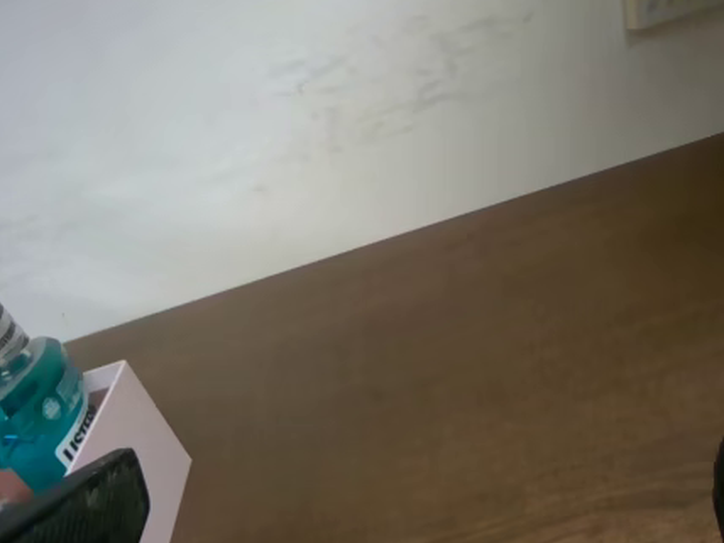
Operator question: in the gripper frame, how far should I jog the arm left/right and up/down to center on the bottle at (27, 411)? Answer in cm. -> Left: 18 cm, then down: 10 cm
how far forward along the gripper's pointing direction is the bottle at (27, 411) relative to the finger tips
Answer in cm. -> Roughly 14 cm
